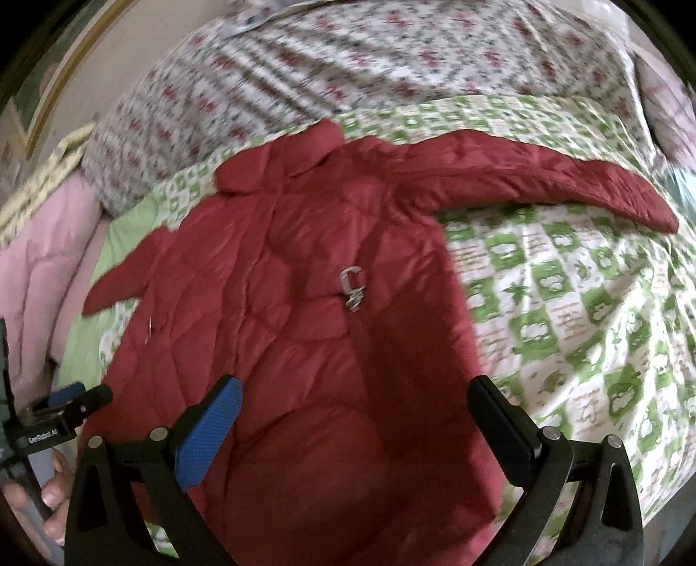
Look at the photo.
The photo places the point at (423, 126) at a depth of 40.0 centimeters.
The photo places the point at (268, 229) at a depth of 34.4 centimeters.
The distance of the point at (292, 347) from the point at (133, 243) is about 70.7 centimeters.
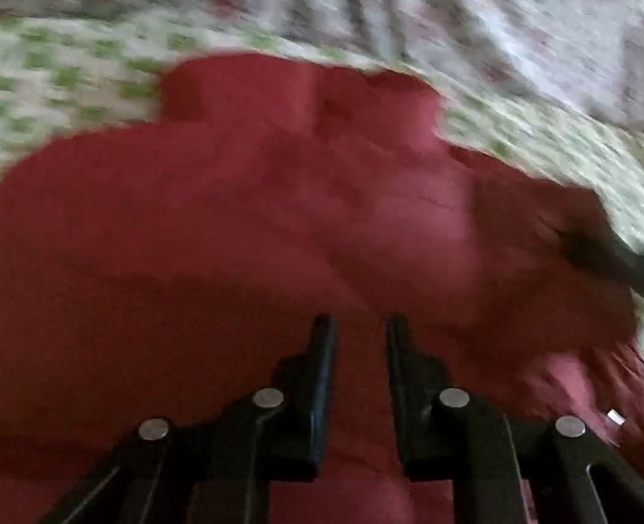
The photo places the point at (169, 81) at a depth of 26.6 centimeters.
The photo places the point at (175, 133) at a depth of 26.3 centimeters.
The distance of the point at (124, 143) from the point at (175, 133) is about 4.2 centimeters.
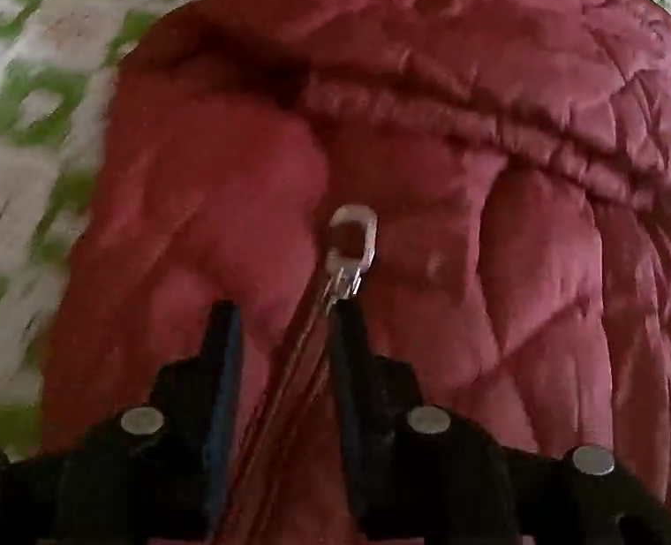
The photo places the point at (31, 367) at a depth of 16.7 centimeters.
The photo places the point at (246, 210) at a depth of 18.6 centimeters.
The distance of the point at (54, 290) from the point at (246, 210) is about 7.7 centimeters.
